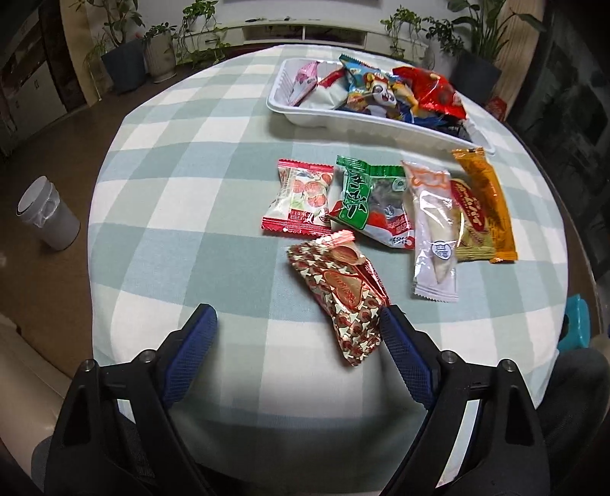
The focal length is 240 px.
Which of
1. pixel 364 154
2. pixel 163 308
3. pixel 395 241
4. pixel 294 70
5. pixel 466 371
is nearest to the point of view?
pixel 466 371

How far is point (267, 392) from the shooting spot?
10.5cm

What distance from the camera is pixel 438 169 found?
0.20m

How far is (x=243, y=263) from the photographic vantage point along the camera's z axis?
0.479ft

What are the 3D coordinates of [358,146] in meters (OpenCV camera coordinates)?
(0.059, -0.097, 0.212)

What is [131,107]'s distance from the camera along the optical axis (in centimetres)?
128.3

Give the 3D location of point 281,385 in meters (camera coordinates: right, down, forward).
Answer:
(-0.009, 0.074, 0.108)

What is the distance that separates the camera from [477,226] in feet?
0.48

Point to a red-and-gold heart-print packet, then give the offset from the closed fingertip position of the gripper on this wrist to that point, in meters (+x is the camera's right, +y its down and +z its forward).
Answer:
(342,293), offset (0.023, -0.009, -0.010)

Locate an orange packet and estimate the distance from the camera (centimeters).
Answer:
[486, 197], 16.2 centimeters

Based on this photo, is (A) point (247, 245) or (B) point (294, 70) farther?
(B) point (294, 70)

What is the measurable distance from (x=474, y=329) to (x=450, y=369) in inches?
3.77

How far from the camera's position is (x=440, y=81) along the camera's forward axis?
0.20 meters

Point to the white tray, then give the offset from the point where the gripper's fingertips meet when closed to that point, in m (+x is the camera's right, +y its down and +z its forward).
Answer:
[305, 114], offset (0.006, -0.155, 0.063)

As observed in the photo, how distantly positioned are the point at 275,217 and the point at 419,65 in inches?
88.38

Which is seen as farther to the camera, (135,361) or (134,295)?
(134,295)

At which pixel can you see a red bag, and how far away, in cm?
(431, 92), 20.3 cm

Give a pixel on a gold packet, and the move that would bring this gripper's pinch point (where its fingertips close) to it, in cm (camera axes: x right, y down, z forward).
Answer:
[472,221], offset (13.7, -5.3, 1.8)

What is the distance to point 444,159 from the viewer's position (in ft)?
0.71

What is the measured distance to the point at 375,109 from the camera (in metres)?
0.22

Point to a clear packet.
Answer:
[433,225]

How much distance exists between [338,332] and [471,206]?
149mm

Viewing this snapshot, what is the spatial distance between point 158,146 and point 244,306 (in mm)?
206
